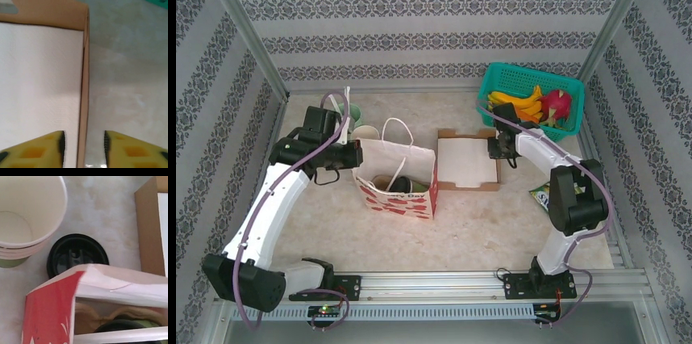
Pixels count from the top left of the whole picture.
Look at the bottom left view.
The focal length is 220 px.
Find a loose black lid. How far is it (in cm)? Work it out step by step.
Location: (77, 255)
Endpoints: (47, 259), (101, 246)
Size in the image = √((101 - 47)² + (259 - 246)²) = 56 px
Physical size ≈ 8.3 cm
Distance from the camera = focal length × physical size / size in the image = 220 × 8.3 / 56 = 32.6 cm
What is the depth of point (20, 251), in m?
0.188
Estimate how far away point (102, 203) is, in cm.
36.7
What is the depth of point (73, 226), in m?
0.348
